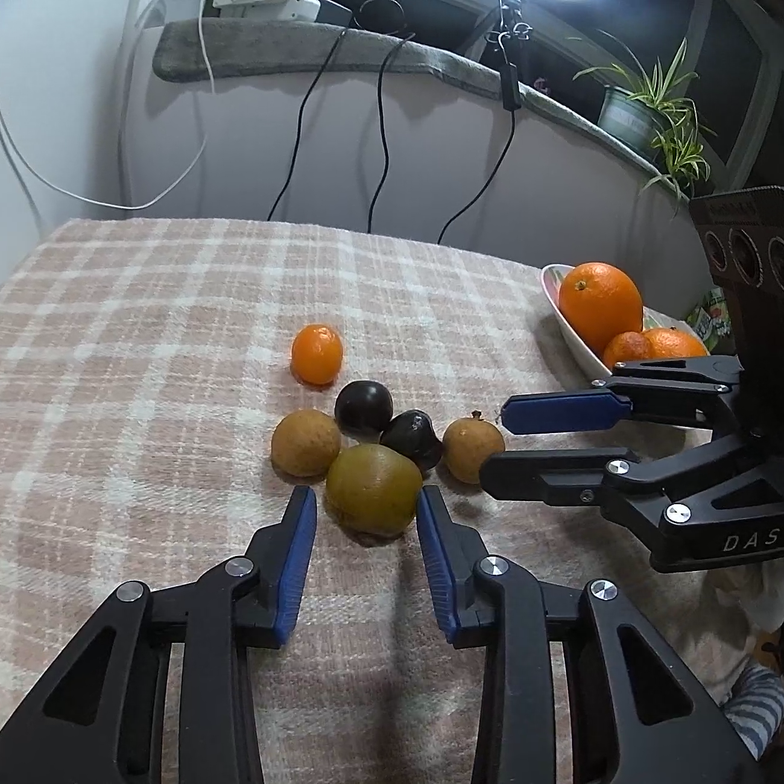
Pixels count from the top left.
Prompt: If the brown fruit at (x=472, y=439) and the small orange fruit at (x=318, y=350) traded places in a tray, with the brown fruit at (x=472, y=439) moving to where the small orange fruit at (x=318, y=350) is, which way in the image would the brown fruit at (x=472, y=439) move, left or right?
Response: Left.

Prompt: Tallying items from right to left across the image, does the small orange fruit at (x=318, y=350) get tallied before the brown fruit at (x=472, y=439)?
Response: No.

Prompt: With y measured upward from the image's bottom edge, is the y of the small orange fruit at (x=318, y=350) greater than the y of the olive-green round fruit at (x=372, y=483)?
Response: Yes.

